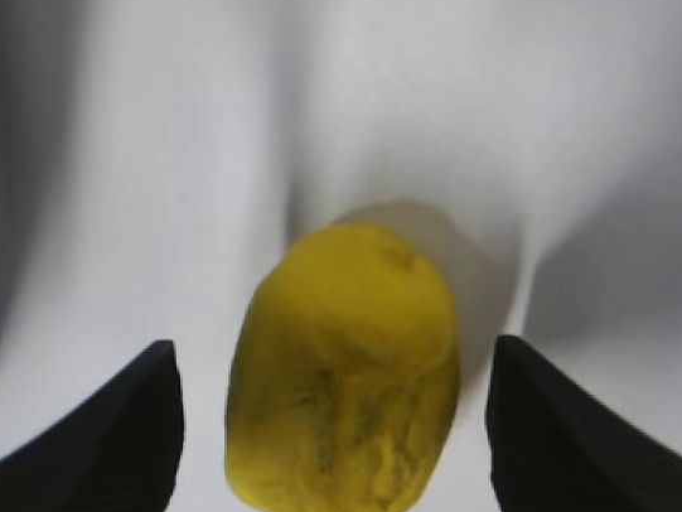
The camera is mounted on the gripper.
depth to the spot at pixel <236, 267> (cm): 14.7
range the spot at pixel <236, 267> to the spot at pixel <552, 172> (cm): 7.4
the spot at pixel <219, 370> or the spot at pixel <455, 278> farther away: spot at pixel <219, 370>
distance camera to the spot at pixel <425, 58> (cm): 11.6
the spot at pixel <380, 68> distance from viewpoint (cm): 12.0
the spot at pixel <552, 172> camera depth (cm): 11.7
camera range to the spot at pixel <673, 356> (cm): 12.4
